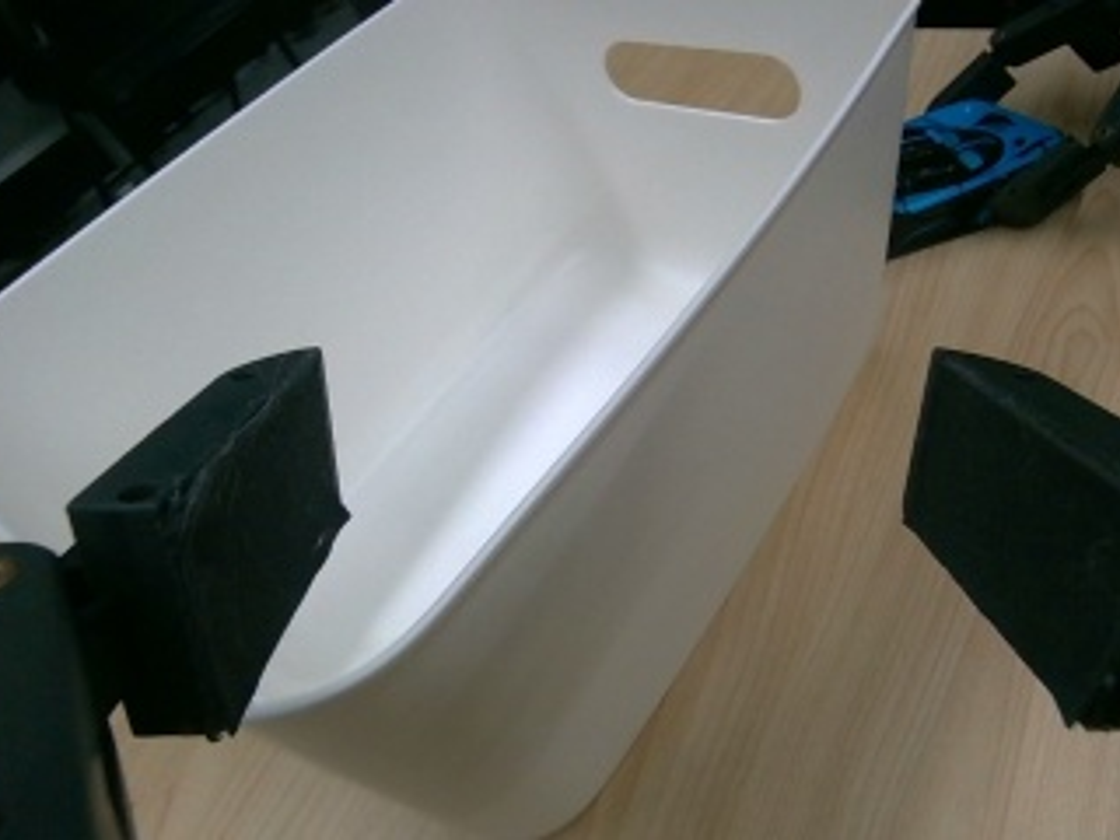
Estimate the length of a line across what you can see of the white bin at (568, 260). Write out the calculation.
Physical size ≈ 22.4 cm
Opposite edges: (220, 130), (783, 496)
Size in the image = √((783 − 220)² + (496 − 130)²) = 672 px
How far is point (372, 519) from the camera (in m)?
0.31
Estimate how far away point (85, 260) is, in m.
0.22
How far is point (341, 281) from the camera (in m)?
0.29
